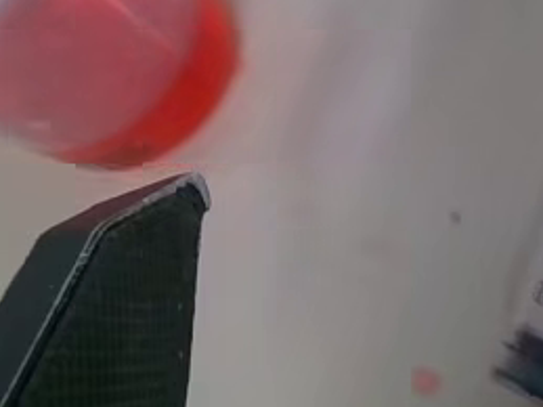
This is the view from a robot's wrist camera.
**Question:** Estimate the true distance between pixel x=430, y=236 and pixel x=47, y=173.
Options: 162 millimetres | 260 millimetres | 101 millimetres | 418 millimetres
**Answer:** 101 millimetres

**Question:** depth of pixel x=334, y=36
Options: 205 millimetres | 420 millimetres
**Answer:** 205 millimetres

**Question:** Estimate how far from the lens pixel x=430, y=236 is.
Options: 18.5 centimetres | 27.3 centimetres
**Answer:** 18.5 centimetres

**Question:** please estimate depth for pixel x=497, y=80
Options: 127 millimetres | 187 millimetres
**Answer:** 187 millimetres

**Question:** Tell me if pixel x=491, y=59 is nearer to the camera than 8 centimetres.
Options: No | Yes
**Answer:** No

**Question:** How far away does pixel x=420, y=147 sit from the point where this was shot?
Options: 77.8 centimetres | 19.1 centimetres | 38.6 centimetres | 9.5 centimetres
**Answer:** 19.1 centimetres

